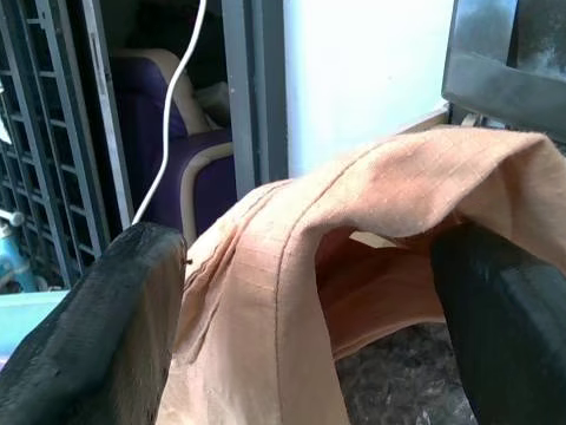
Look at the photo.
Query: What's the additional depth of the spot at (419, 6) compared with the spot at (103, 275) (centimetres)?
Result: Roughly 56.7 centimetres
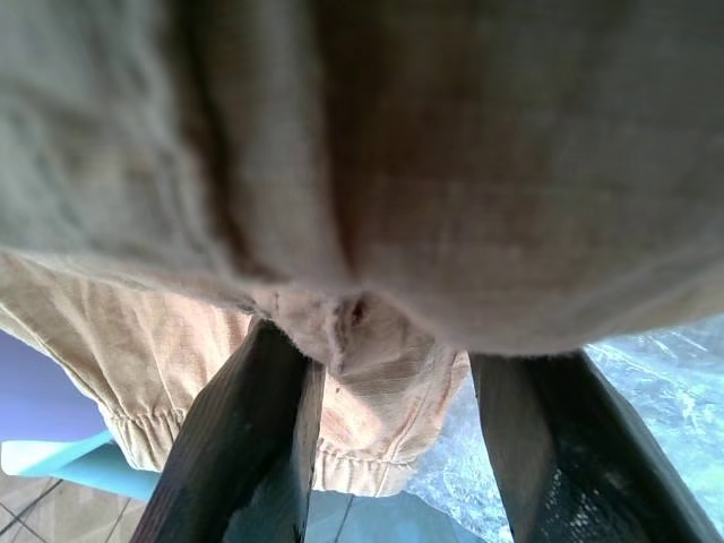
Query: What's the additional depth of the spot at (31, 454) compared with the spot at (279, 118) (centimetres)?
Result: Roughly 49.0 centimetres
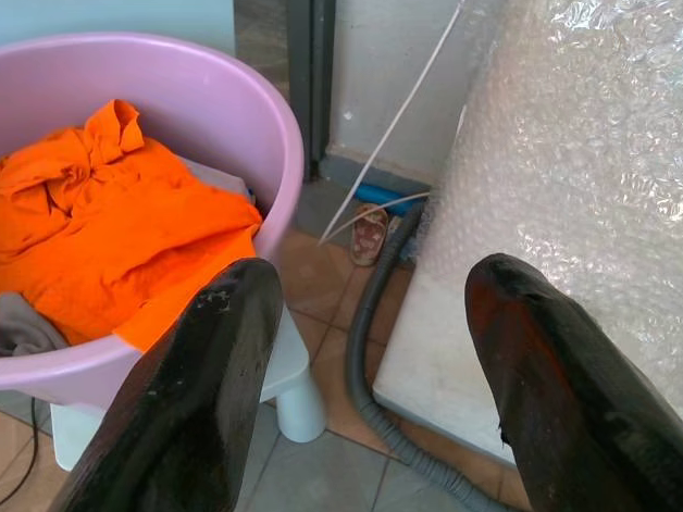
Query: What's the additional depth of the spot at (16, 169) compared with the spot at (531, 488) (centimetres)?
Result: Roughly 30.3 centimetres
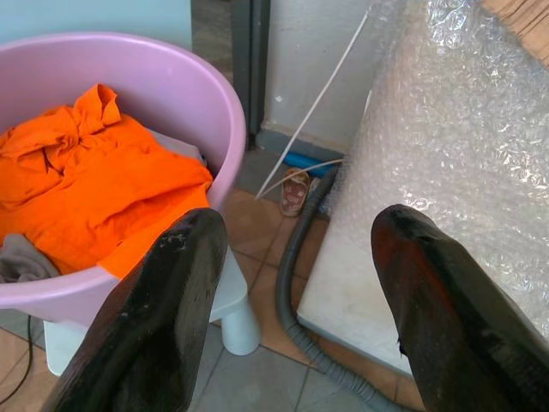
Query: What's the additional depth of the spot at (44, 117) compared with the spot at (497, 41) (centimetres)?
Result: Roughly 20.4 centimetres
